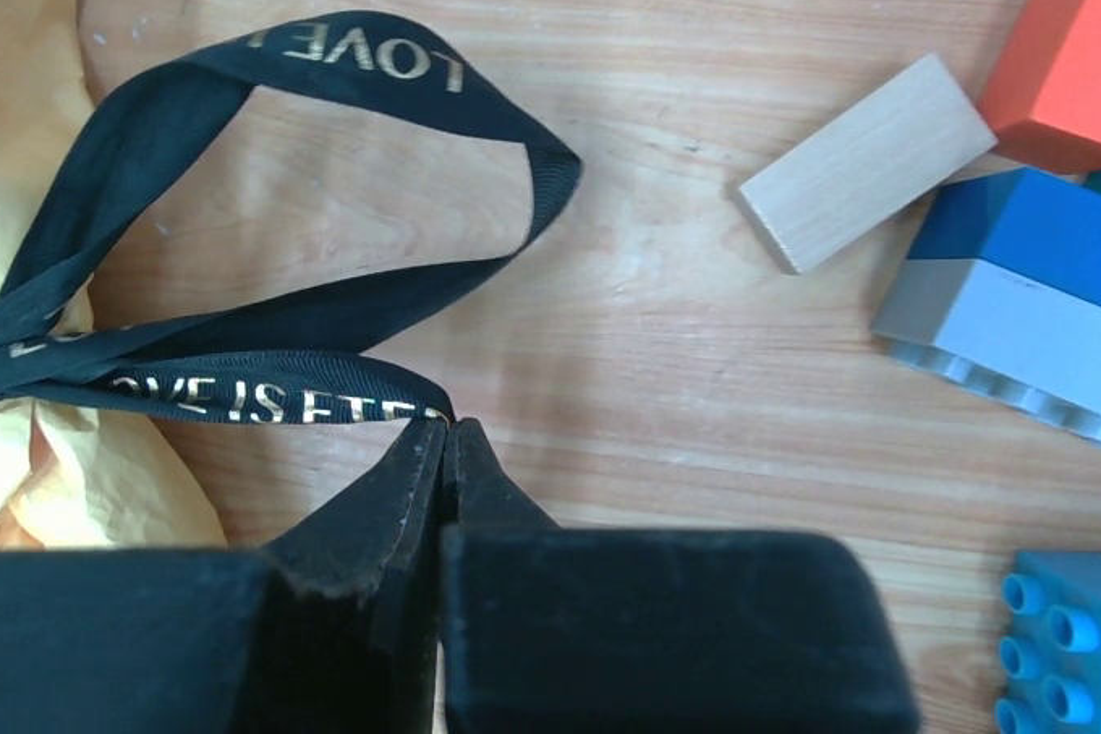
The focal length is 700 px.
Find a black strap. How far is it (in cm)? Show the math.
Position in the image: (261, 362)
Endpoints: (176, 61), (194, 418)
Size in the image = √((194 − 176)² + (418 − 61)²) = 357 px
True size ≈ 7.0 cm
Distance from the camera = focal length × true size ÷ size in the image = 700 × 7.0 ÷ 357 = 13.7 cm
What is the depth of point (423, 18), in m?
0.177
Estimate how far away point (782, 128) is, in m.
0.168
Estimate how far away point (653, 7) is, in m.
0.169
